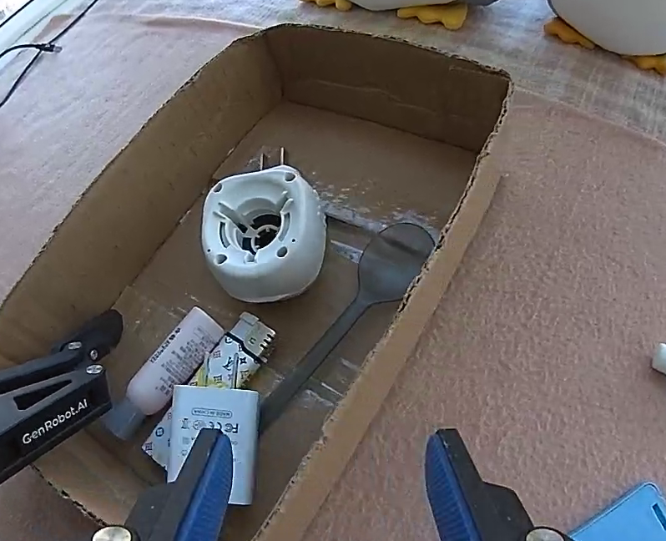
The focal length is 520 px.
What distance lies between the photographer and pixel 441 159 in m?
0.285

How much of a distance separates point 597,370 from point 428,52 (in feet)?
0.586

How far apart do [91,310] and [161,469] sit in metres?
0.098

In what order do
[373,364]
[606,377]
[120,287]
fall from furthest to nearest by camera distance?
[120,287], [606,377], [373,364]

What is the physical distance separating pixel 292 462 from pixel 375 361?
0.072 m

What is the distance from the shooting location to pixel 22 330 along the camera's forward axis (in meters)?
0.223

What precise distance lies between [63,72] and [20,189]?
16.4cm

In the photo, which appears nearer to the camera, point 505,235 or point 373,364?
point 373,364

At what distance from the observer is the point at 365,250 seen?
26.0 cm

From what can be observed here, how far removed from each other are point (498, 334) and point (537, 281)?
0.036 metres

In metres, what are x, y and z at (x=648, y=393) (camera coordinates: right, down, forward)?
(0.147, 0.054, 0.202)

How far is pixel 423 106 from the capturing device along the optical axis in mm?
282

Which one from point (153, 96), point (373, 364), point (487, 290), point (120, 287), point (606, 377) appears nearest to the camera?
point (373, 364)

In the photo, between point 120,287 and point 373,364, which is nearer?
point 373,364

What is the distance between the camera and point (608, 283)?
234 millimetres

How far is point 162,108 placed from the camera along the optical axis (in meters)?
0.262

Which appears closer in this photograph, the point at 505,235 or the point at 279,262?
the point at 279,262

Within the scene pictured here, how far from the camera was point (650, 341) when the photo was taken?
21.4cm

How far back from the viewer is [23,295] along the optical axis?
22.0 centimetres

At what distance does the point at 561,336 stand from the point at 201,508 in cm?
19.1

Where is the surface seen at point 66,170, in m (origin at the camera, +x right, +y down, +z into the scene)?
(-0.203, -0.079, 0.353)

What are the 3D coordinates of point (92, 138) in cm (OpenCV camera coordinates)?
(-18.9, -10.7, 36.7)

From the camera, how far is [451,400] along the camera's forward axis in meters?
0.218
